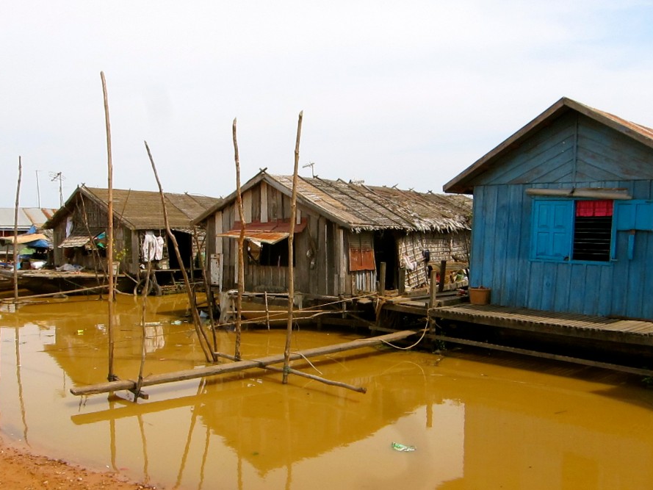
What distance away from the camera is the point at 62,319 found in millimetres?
15707

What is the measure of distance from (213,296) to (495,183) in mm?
7860

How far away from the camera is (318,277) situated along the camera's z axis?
13734 mm

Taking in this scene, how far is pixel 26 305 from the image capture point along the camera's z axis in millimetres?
18272

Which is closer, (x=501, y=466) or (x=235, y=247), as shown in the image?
(x=501, y=466)

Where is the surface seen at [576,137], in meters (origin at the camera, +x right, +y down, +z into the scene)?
(4.38, -1.89, 10.32)

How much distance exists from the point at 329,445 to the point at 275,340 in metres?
6.46

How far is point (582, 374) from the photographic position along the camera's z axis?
9936mm

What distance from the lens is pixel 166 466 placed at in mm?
6242

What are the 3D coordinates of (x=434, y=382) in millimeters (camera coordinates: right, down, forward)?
(1768, 2253, 9581)

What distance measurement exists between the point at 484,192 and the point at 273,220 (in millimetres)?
5343

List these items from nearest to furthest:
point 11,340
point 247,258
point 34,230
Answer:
1. point 11,340
2. point 247,258
3. point 34,230

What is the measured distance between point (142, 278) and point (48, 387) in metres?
12.3

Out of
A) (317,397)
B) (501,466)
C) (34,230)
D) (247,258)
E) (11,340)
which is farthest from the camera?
(34,230)

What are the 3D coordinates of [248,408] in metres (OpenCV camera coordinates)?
(-1.10, 2.31, 8.18)

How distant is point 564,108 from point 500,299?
3727 mm

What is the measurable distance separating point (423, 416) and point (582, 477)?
2.28 m

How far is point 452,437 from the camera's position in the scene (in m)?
7.23

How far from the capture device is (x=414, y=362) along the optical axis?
10.9 m

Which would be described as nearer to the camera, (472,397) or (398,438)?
(398,438)

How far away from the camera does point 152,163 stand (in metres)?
8.99

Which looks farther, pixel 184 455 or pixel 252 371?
pixel 252 371

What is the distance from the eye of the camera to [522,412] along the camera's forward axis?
808 centimetres
